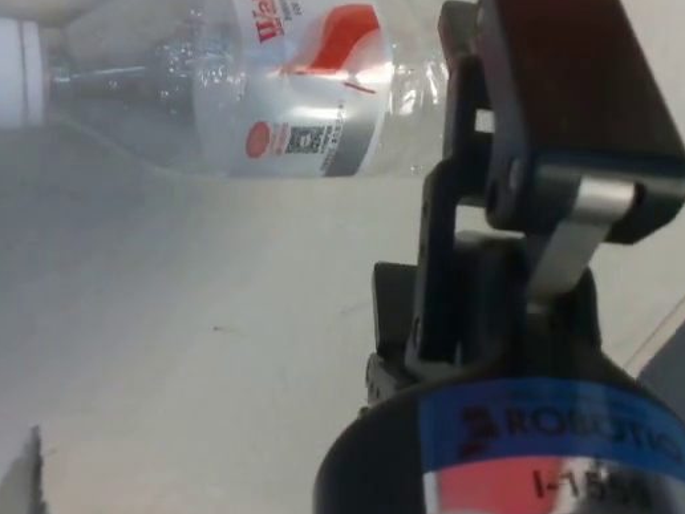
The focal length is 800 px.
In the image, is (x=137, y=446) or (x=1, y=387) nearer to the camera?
(x=1, y=387)

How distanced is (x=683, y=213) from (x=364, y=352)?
0.663 feet

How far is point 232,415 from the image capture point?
458mm

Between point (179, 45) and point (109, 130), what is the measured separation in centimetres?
3.7

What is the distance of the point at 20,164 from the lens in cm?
30.0

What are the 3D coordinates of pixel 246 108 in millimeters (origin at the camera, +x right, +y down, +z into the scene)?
(-29, -45, 242)

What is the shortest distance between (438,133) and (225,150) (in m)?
0.074

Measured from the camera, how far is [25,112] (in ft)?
0.778

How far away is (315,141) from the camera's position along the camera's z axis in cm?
25.8

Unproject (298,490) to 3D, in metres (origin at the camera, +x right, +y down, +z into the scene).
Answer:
(-0.030, 0.158, 0.546)

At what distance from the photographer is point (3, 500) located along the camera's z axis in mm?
437

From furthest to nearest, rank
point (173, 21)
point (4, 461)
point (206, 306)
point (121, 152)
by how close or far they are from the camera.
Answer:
point (4, 461) > point (206, 306) > point (121, 152) > point (173, 21)

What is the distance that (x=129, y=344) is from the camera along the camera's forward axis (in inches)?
15.26

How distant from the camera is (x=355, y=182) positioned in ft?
1.197

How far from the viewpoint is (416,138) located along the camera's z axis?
27.4 centimetres

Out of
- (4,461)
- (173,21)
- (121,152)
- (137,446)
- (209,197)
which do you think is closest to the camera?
(173,21)

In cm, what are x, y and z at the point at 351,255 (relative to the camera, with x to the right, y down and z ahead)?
(0.4, -0.1, 39.9)

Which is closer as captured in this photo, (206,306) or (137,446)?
(206,306)

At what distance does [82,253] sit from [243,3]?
145 mm

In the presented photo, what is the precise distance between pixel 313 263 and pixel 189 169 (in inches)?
5.53

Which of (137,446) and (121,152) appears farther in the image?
(137,446)

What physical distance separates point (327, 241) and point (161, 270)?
0.258 feet

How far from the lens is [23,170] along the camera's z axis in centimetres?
30.2
